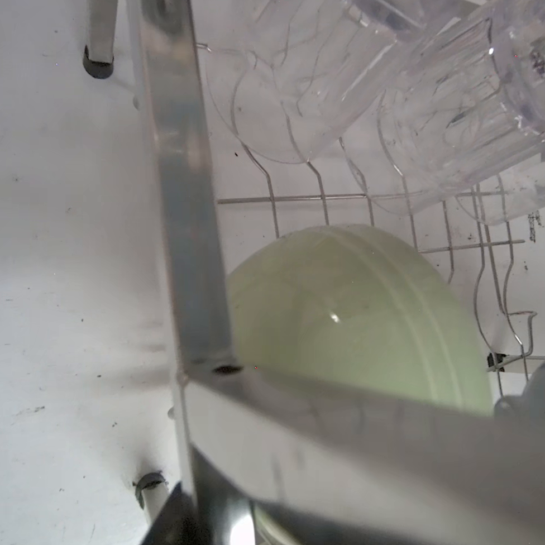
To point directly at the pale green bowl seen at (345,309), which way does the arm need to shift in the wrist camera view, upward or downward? up
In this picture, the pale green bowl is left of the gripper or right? right
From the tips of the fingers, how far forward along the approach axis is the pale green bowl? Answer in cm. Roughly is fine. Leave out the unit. 3
